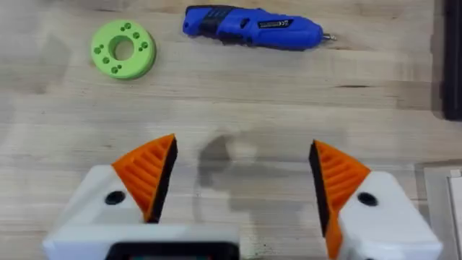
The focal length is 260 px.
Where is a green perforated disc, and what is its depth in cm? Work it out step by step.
Location: (123, 29)
Opposite edges: (91, 49), (155, 49)
Span in the image = 155 - 91 = 64 px
Actual span ~ 9.3 cm
Distance from the camera = focal length * actual span / span in the image = 260 * 9.3 / 64 = 37.8 cm
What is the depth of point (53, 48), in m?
0.408
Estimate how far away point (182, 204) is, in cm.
39.9
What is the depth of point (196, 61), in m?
0.413
